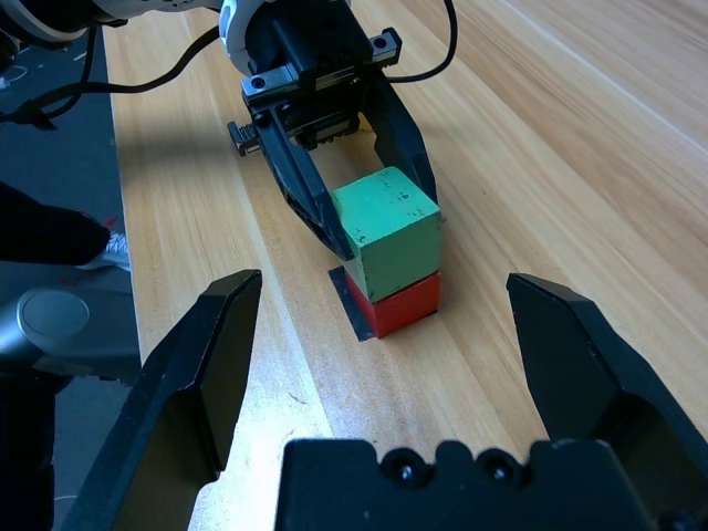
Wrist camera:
the surface at (139, 188) farther than the surface at (387, 165) by:
4 inches.
the surface at (584, 168) to the surface at (387, 165) dist:
6 inches.
depth margin the surface at (584, 168) over the surface at (397, 132):
4 inches.
d(the surface at (21, 25), the surface at (397, 132)):
9 inches.
the surface at (21, 25) distance from viewpoint:
10 inches.
the surface at (438, 173) distance from viewpoint:
12 inches.
range to the surface at (32, 166):
58 inches.
